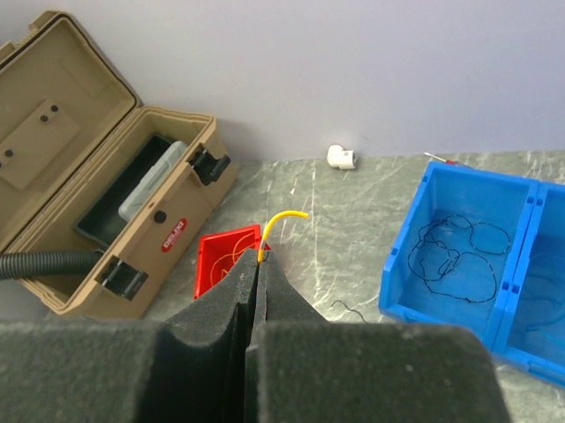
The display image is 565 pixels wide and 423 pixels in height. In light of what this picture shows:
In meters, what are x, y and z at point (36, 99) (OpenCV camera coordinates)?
(-0.475, -0.217, 0.721)

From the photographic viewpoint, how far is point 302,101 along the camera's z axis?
0.740 metres

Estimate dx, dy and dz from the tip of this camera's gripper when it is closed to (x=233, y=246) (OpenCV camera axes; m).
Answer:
(-0.082, 0.046, 0.558)

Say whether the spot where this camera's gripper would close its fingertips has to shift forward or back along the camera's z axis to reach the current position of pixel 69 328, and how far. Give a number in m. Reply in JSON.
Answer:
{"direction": "back", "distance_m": 0.117}

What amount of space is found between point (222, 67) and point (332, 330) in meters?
0.757

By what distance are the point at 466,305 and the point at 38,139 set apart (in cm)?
81.4

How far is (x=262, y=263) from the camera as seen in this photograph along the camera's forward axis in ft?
0.408

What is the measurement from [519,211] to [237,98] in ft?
1.776

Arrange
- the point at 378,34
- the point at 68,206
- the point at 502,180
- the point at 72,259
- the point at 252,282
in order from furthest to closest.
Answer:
the point at 68,206, the point at 72,259, the point at 378,34, the point at 502,180, the point at 252,282

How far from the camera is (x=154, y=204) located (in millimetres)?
665

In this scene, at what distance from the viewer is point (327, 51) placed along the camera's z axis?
25.20 inches

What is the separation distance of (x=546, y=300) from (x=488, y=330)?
0.457ft

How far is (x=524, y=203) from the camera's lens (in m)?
0.563

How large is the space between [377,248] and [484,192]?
193mm

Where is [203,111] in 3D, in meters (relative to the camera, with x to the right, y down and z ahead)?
(-0.174, -0.220, 0.834)

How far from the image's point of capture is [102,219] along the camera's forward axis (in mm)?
790

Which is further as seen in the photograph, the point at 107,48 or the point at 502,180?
the point at 107,48

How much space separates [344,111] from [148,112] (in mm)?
435

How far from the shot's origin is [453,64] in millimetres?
603

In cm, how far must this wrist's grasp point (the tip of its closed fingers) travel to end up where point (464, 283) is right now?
53.8

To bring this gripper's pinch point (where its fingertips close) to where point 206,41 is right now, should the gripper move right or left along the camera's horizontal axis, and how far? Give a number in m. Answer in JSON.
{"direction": "left", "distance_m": 0.129}

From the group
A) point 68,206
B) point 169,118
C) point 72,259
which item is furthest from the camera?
point 169,118

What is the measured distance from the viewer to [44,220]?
736 millimetres

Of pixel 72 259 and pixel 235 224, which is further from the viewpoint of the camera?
pixel 235 224

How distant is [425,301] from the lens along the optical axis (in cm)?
59.6

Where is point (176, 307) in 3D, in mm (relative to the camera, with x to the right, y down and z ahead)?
(-207, 185, 738)
